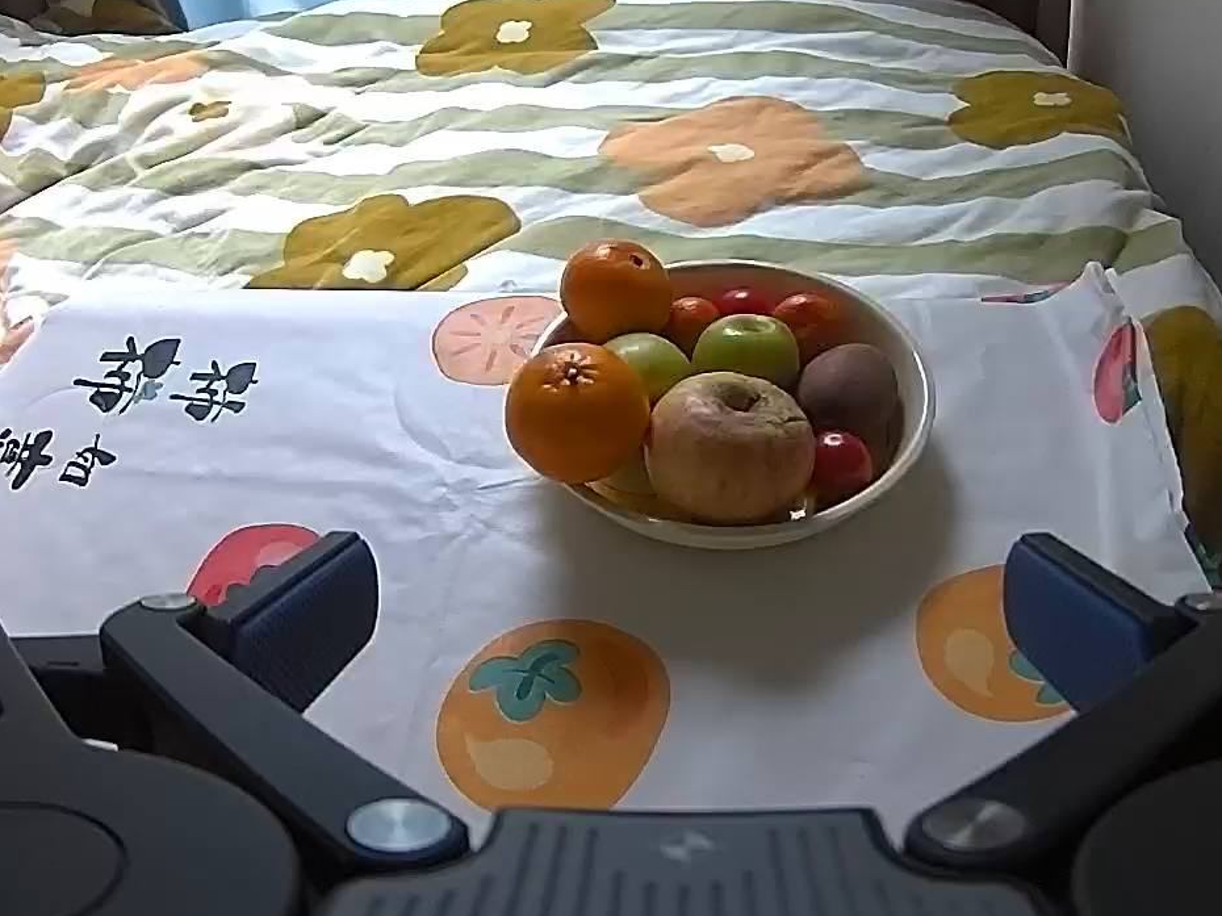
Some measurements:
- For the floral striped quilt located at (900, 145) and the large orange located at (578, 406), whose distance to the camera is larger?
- the floral striped quilt
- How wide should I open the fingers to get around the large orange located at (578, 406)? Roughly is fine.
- 6cm
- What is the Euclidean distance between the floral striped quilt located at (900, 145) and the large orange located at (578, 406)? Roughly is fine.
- 81cm
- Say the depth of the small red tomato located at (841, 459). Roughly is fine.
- 43cm
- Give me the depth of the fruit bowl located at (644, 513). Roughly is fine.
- 43cm
